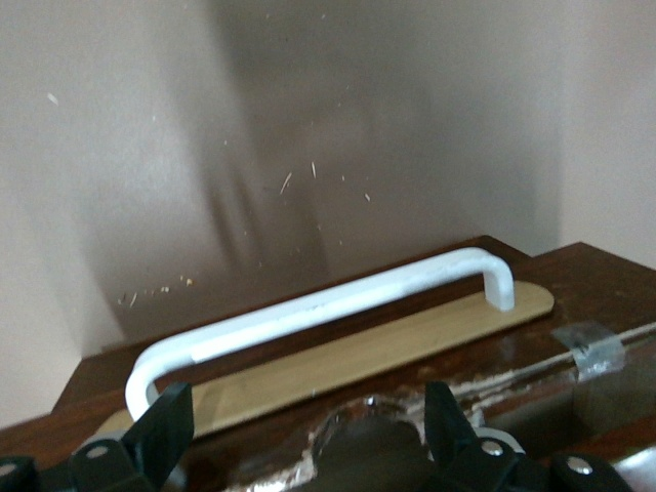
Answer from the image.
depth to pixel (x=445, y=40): 291 millimetres
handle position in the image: (x=328, y=308)
